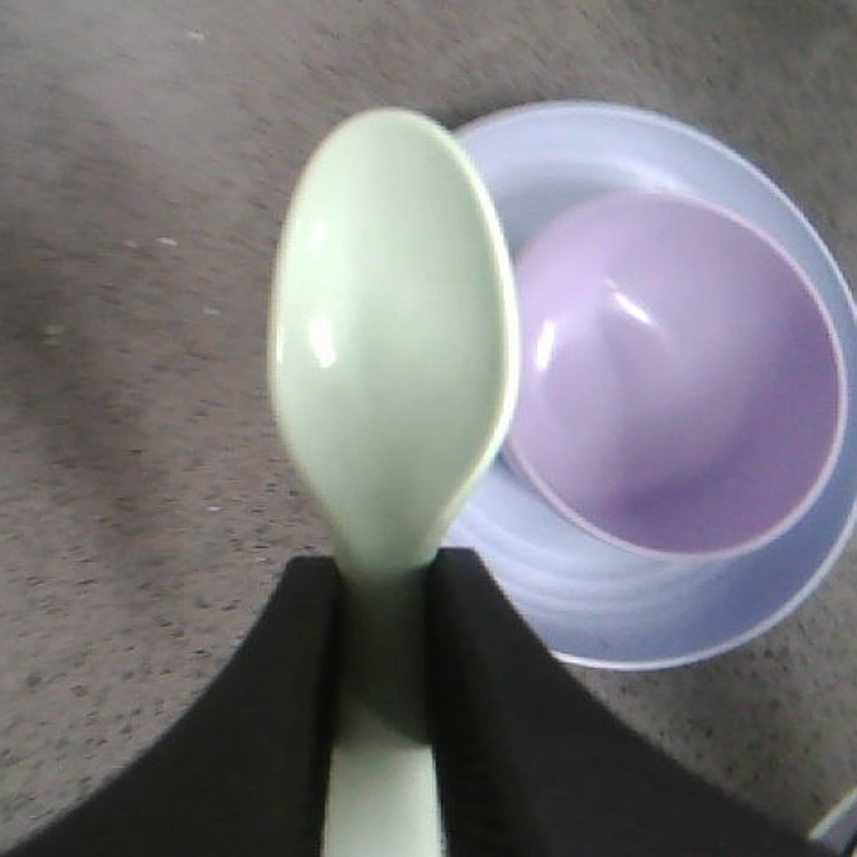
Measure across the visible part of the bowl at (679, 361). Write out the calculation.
Real size ≈ 13.0 cm
Endpoints: (669, 558), (689, 198)
Size in the image = √((689 - 669)² + (558 - 198)²) = 361 px
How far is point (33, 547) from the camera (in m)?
0.309
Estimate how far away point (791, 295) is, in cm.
32.9
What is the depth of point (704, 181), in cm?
37.6
